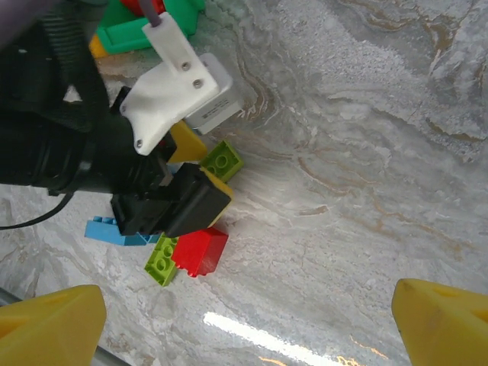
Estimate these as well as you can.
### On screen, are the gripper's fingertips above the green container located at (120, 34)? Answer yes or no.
no

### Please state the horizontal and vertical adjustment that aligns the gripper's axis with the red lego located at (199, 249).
left: 0.041 m, down: 0.093 m

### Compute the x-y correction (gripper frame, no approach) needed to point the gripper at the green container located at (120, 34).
left: 0.144 m, up: 0.082 m

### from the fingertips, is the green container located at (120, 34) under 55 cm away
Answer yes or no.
yes

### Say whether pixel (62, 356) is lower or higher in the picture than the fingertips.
lower

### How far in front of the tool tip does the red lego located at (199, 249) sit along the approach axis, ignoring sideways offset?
0.143 m

